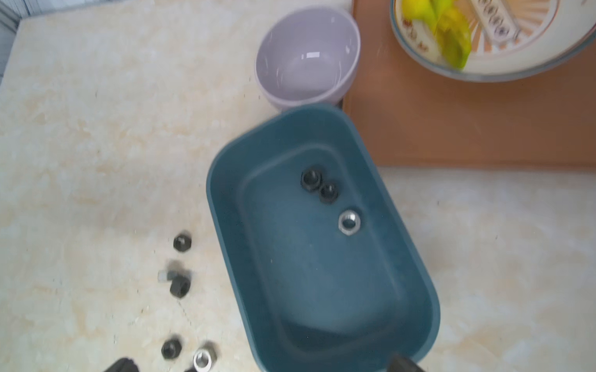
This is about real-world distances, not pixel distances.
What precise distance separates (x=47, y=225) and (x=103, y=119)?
19.1 cm

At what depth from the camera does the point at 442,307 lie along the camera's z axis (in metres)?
0.268

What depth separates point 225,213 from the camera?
28.7cm

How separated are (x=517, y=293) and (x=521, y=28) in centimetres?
25.0

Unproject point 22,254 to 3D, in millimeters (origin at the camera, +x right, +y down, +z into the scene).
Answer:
(-463, 106, 373)

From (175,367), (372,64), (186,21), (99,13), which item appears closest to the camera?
(175,367)

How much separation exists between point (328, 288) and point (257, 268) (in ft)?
0.277

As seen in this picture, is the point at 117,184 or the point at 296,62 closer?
the point at 296,62

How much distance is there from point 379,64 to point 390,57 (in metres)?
0.013

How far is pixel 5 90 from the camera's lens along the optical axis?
489mm

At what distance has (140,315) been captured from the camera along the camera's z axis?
1.031 ft

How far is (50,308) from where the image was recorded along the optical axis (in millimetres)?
338

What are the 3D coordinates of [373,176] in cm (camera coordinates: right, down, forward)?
(6.6, -0.6, 25.0)

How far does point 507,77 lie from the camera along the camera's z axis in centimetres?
29.9

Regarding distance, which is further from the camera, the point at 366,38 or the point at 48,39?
the point at 48,39

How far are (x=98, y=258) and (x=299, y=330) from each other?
31.2 centimetres

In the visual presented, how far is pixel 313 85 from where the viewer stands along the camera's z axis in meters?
0.346

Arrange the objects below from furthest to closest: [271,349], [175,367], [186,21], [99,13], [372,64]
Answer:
[99,13] > [186,21] > [372,64] > [175,367] > [271,349]

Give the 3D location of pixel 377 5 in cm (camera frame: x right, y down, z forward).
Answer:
(9.7, -21.3, 37.6)

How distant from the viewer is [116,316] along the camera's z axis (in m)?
0.319

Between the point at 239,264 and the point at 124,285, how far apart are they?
19.9cm

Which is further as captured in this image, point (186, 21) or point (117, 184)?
point (186, 21)

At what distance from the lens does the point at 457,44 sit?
0.931ft
